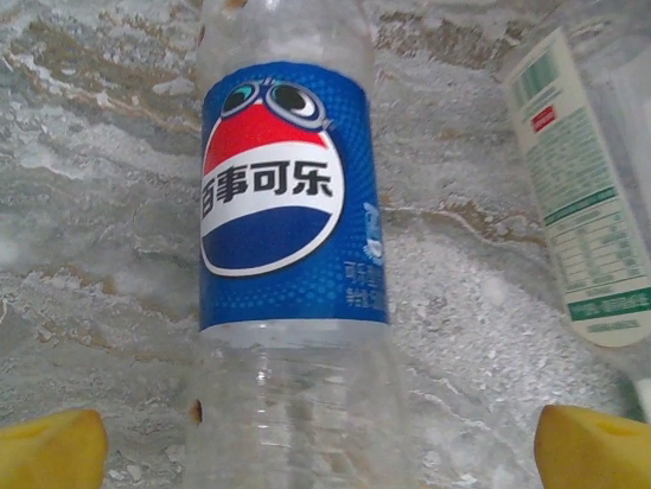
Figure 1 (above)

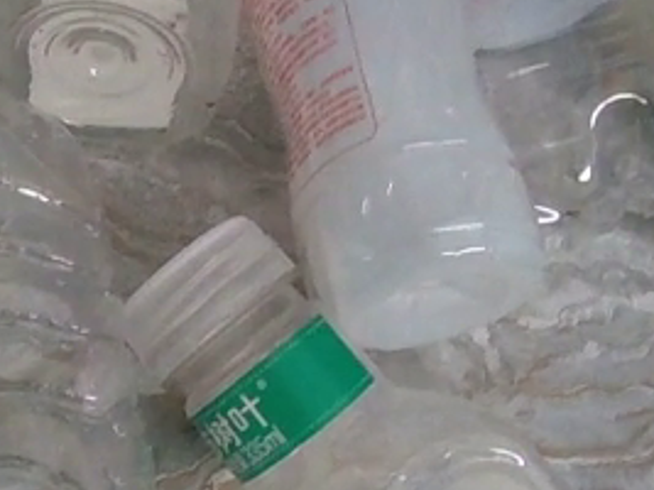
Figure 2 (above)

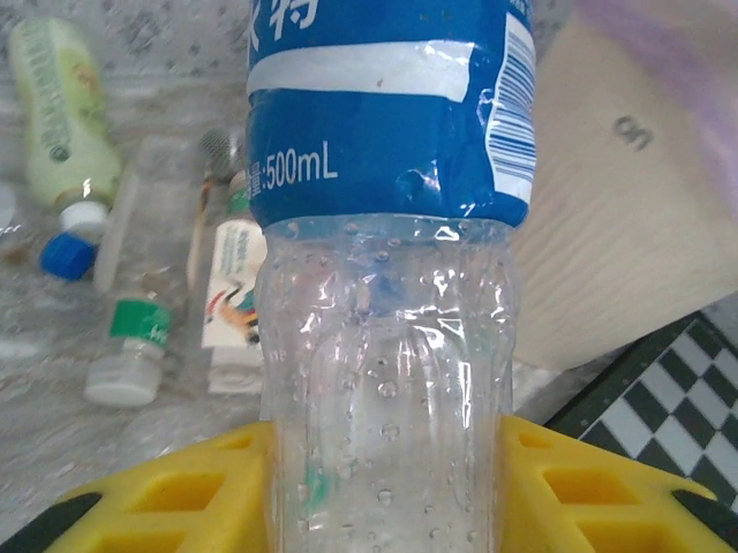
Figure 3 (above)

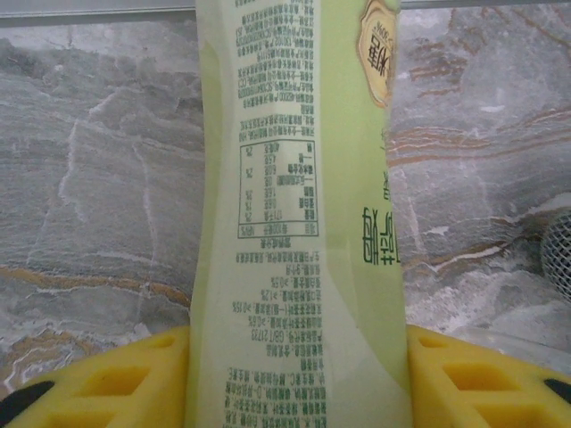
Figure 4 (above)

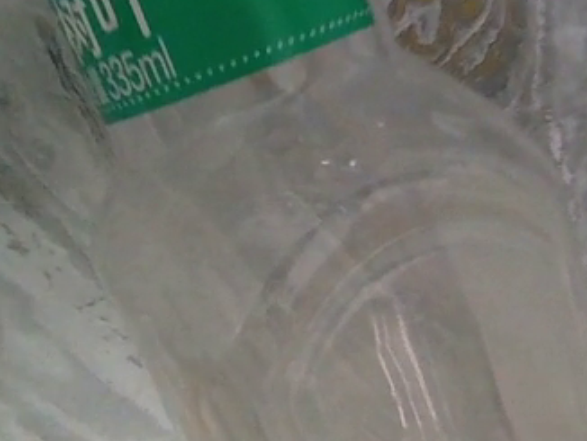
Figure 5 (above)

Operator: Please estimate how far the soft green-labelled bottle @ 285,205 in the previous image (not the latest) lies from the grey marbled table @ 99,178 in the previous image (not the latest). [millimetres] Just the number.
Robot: 86
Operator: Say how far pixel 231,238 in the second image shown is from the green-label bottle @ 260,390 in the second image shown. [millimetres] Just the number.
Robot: 34
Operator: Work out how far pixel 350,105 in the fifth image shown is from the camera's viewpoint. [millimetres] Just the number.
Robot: 86
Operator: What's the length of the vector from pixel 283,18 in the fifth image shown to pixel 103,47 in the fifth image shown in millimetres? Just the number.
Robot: 21
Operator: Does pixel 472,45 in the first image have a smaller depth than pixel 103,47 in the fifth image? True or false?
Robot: False.
